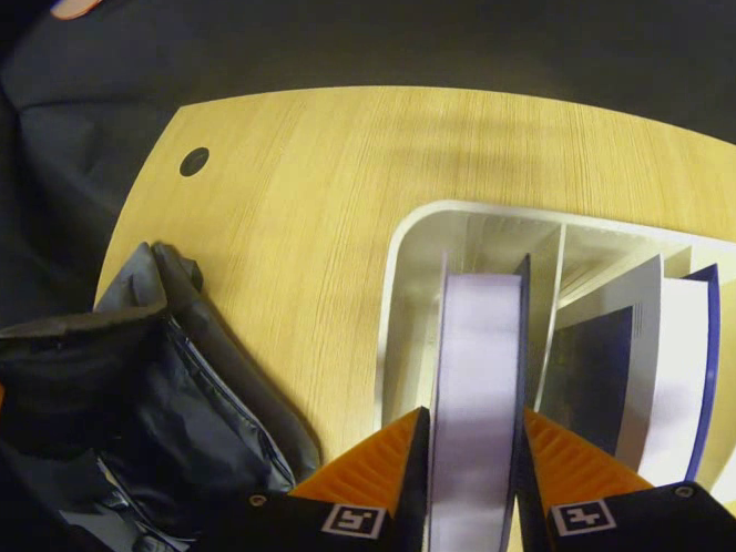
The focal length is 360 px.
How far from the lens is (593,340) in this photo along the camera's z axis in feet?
0.493

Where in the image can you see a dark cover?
(523, 344)

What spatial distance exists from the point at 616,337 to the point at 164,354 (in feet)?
1.363

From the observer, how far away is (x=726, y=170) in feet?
0.901

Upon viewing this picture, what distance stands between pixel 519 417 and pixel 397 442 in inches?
1.86

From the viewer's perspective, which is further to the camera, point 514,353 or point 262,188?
point 262,188

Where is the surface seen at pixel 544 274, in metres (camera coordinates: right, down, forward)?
(0.094, -0.001, 0.173)

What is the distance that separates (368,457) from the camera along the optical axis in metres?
0.109

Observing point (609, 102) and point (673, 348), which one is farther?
point (609, 102)

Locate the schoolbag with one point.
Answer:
(114, 394)

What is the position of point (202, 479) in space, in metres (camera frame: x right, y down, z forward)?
(-0.206, 0.249, 0.302)

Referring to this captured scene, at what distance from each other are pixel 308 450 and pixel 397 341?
201 mm

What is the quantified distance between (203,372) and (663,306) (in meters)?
0.361

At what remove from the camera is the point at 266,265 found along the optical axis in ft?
1.302

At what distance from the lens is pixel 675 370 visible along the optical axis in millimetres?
85

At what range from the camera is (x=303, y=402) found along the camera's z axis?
1.139 ft

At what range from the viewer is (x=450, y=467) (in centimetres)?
11.6

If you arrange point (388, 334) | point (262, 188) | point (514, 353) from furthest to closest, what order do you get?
point (262, 188) > point (388, 334) > point (514, 353)

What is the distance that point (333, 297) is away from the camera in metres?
0.365

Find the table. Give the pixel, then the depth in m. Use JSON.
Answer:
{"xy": [303, 185], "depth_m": 0.413}
